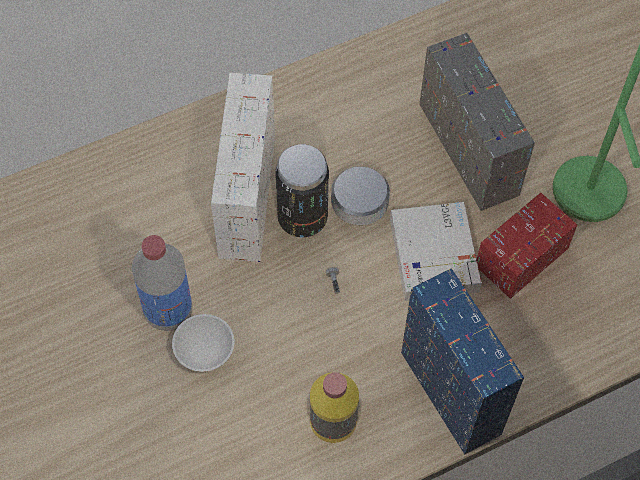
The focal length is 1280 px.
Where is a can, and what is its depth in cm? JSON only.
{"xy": [360, 195], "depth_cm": 184.3}
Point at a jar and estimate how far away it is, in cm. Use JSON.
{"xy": [302, 190], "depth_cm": 173.3}
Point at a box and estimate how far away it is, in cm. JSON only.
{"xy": [459, 361], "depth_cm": 153.7}
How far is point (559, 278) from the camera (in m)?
1.821
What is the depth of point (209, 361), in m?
1.753
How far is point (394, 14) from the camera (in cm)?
282.5
